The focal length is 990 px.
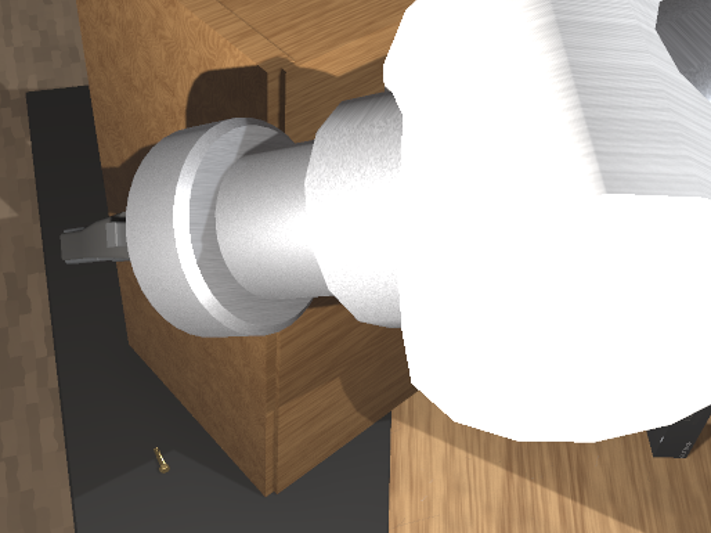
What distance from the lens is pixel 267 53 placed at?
45.8cm

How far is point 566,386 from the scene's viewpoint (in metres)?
0.282

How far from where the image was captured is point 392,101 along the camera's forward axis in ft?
1.024

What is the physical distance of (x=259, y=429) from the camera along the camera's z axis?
67.2 centimetres

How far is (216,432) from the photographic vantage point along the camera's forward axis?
2.444 feet

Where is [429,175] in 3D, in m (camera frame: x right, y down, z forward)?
(0.020, -0.025, 0.265)

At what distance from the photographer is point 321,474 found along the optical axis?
74.4 centimetres

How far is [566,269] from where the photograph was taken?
24.4cm

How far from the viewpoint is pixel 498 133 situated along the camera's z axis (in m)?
0.251

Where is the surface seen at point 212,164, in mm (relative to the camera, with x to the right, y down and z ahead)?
(-52, -37, 362)

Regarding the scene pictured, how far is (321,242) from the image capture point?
31.3 centimetres
